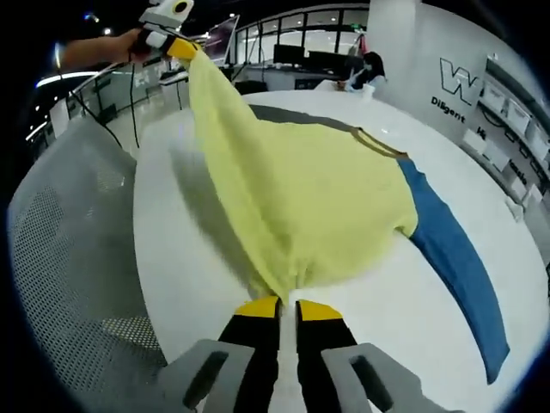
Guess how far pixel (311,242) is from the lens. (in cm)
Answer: About 16.2 centimetres
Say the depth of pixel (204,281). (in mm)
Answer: About 133 millimetres
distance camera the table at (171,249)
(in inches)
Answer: About 5.8 inches
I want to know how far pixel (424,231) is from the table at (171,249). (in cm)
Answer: About 28.5 centimetres
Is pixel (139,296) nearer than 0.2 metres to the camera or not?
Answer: Yes
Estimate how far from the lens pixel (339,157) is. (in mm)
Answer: About 269 millimetres
